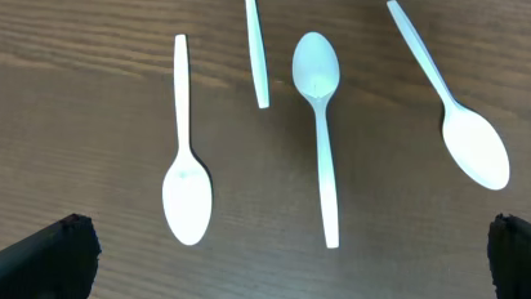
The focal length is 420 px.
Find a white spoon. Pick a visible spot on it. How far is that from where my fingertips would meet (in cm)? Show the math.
Where the fingertips would meet: pixel (283, 238), depth ≈ 9.5 cm
White spoon: pixel (186, 187), depth ≈ 31.7 cm
Forward = object depth - fingertip depth = 31.7 - 9.5 = 22.2 cm
Right of the fingertips ≈ -7.6 cm
Down from the fingertips ≈ 4.0 cm
Total distance = √(forward² + right² + down²) = √(22.2² + (-7.6)² + 4.0²) = 23.8 cm
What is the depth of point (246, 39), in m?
0.355
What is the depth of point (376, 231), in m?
0.296
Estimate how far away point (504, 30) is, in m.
0.335
